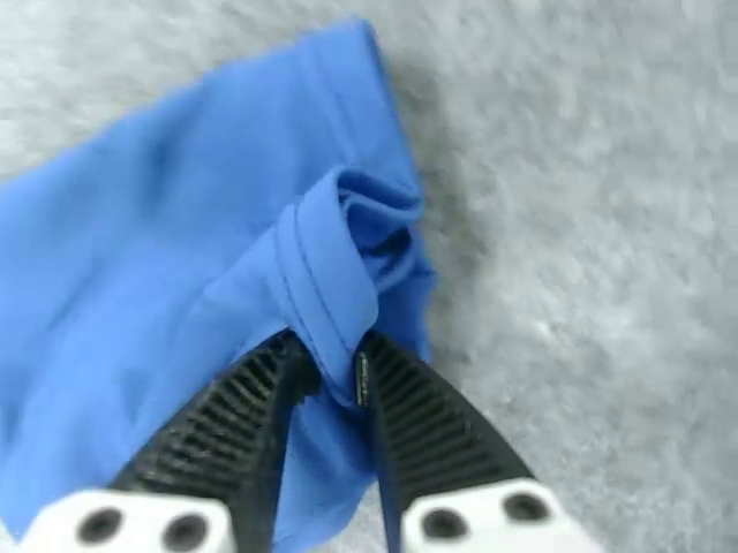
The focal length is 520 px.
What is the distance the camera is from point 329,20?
14.8cm

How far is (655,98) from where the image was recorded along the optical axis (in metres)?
0.14

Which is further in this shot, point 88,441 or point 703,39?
point 88,441

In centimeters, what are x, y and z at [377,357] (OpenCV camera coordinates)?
(0.4, 2.0, 12.1)

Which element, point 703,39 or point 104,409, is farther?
point 104,409

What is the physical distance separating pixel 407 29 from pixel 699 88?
0.08 m

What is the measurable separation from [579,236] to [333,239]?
80 millimetres

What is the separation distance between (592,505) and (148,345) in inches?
6.18

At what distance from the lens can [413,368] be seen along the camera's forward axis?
0.380ft

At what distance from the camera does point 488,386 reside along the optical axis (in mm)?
173

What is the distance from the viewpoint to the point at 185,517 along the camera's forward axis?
0.07 metres

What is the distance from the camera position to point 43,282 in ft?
0.54

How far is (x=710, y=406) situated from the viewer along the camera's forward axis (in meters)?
0.17

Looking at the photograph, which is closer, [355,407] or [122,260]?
[355,407]

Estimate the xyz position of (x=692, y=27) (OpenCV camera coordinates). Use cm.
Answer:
(8.8, -6.4, 13.8)

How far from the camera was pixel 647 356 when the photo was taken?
0.538 ft

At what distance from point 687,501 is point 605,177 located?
0.11 m

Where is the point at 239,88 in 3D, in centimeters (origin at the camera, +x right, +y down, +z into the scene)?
(-3.4, -5.0, 14.5)

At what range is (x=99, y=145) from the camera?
0.15 meters

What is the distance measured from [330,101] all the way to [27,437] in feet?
0.48

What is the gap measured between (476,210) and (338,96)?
0.05 meters
